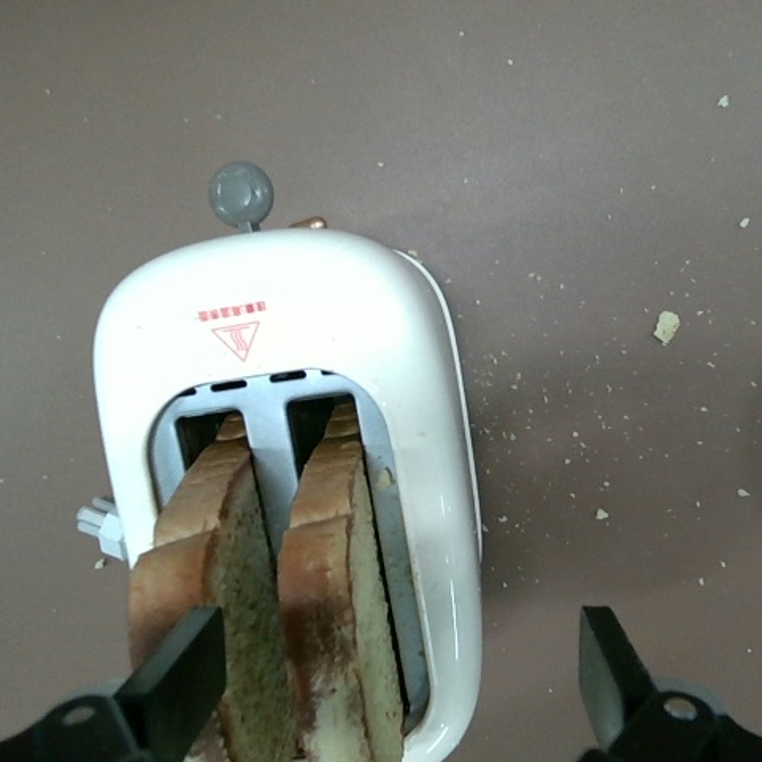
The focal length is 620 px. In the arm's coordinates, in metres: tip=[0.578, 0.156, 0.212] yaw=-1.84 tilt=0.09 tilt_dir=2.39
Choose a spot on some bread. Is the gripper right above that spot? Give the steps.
Bread: pixel (338, 650)
Spot straight below the gripper: (419, 534)
Offset right in the image ≈ -0.015 m
Offset up in the image ≈ -0.002 m
Image right, in the arm's axes = (cos(yaw), sin(yaw)) = (cos(-1.84), sin(-1.84)) = (-0.266, -0.964)
Image up, in the arm's axes = (-sin(yaw), cos(yaw)) = (0.964, -0.266)
Move = offset right × image right + offset up × image up = -0.015 × (-0.266, -0.964) + (-0.002) × (0.964, -0.266) = (0.002, 0.015) m
Target = tip + move = (0.578, 0.156) + (0.002, 0.015) = (0.580, 0.171) m
Length of the move = √(0.002² + 0.015²) = 0.015 m
Lined up (within 0.02 m)? 0.015 < 0.02, so yes
